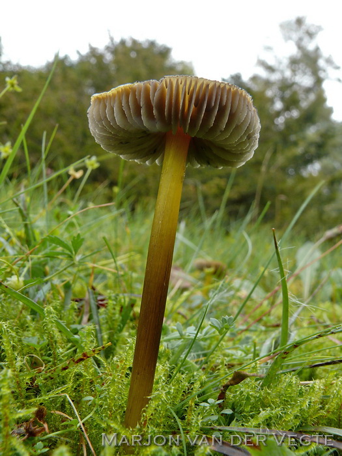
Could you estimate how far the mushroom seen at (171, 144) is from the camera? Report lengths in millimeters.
about 104 millimeters
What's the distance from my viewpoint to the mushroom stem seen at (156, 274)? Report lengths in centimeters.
about 9.7 centimeters
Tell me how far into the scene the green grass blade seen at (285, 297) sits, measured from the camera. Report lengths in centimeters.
about 9.0 centimeters
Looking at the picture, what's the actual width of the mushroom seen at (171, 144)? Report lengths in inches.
about 1.4 inches
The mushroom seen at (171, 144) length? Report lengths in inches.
about 3.3 inches
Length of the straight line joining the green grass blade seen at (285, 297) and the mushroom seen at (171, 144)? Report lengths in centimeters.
about 4.5 centimeters
